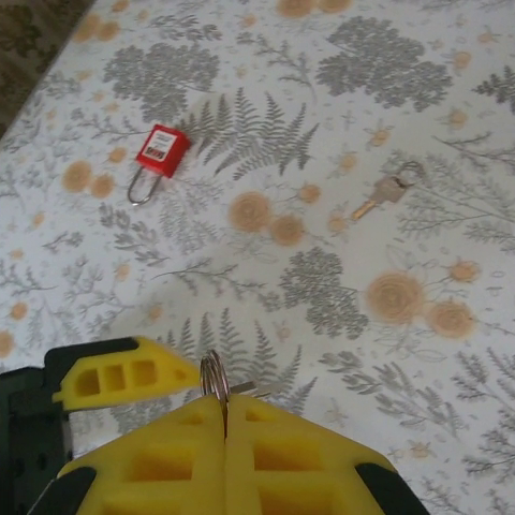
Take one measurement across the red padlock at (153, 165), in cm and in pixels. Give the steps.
Physical size ≈ 4.2 cm
Opposite edges: (136, 156), (171, 176)
Size in pixels = √((171 − 136)² + (176 − 156)²) = 40 px
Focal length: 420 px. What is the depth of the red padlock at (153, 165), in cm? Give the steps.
Distance from the camera = focal length × physical size ÷ size in pixels = 420 × 4.2 ÷ 40 = 44.1 cm
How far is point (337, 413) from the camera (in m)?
0.322
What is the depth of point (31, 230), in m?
0.483
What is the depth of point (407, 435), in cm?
30.2
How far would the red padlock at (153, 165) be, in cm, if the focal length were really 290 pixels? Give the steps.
Distance from the camera = focal length × physical size ÷ size in pixels = 290 × 4.2 ÷ 40 = 30.4 cm
